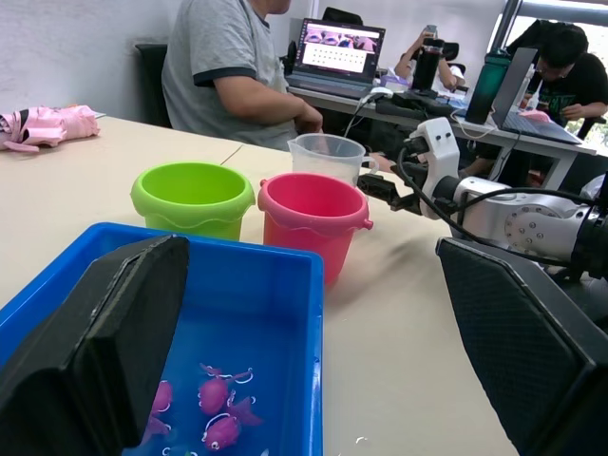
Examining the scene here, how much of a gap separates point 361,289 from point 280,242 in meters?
0.10

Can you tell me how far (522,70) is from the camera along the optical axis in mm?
1148

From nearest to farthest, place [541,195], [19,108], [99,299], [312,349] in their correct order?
[99,299]
[312,349]
[541,195]
[19,108]

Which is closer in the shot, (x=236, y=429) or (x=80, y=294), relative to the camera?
(x=80, y=294)

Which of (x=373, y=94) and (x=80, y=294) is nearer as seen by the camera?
(x=80, y=294)

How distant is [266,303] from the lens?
1.024 ft

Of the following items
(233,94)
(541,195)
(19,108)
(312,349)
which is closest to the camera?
(312,349)

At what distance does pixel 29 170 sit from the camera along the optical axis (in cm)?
54.8

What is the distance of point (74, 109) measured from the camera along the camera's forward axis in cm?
64.5

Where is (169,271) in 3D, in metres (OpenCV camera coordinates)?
(-0.029, 0.010, 0.084)

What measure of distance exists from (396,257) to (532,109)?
4.610 ft

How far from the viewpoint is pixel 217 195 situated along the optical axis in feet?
1.33

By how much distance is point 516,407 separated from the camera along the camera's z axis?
6.8cm

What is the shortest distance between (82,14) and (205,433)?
0.88m

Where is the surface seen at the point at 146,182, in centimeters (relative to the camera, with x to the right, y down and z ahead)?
(-14.6, -4.4, 35.7)

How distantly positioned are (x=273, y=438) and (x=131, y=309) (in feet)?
0.65

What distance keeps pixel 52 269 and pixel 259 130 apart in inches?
32.03

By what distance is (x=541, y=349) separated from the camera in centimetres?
6.2

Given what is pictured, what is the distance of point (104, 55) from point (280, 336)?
32.49 inches

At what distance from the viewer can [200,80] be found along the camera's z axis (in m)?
0.92

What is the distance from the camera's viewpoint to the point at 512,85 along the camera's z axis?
1.15m

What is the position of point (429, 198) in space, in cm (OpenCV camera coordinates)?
(14.6, -3.5, 41.7)

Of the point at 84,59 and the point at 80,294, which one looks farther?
the point at 84,59
